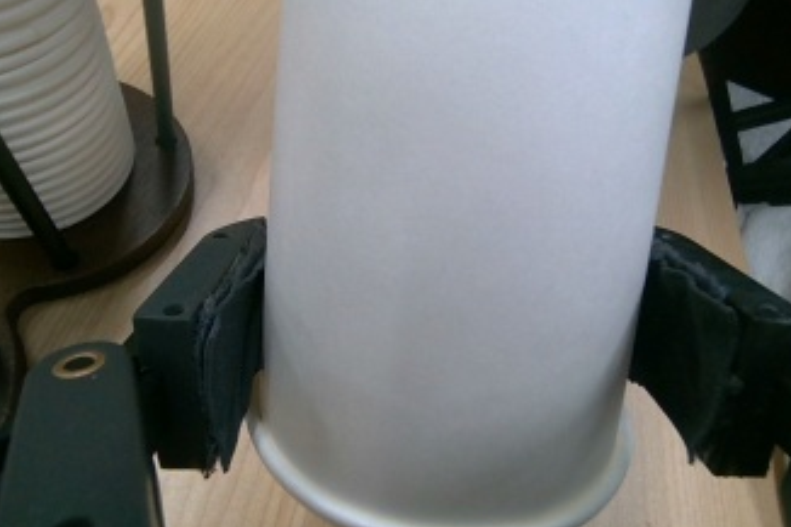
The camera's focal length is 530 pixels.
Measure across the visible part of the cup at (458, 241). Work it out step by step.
Real span ≈ 5.6 cm
Opposite edges: (270, 228), (647, 255)
Span in pixels = √((647 − 270)² + (255 − 228)²) = 378 px
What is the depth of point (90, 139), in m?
0.172
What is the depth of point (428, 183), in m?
0.065
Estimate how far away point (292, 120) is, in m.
0.073
